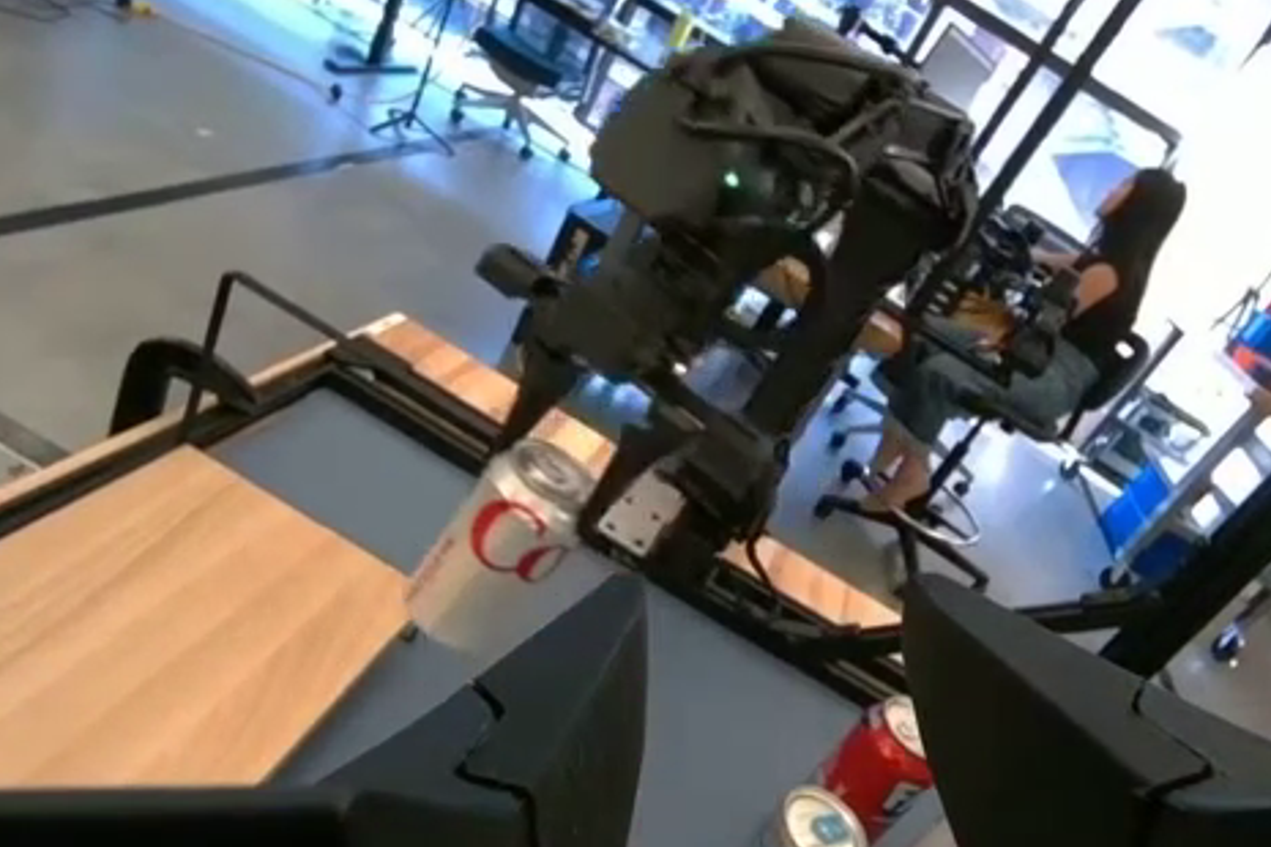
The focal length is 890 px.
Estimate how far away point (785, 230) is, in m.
0.438
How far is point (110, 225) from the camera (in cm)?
249.6
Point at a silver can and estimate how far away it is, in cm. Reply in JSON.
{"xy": [501, 575], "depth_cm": 49.3}
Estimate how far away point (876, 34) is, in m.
3.452
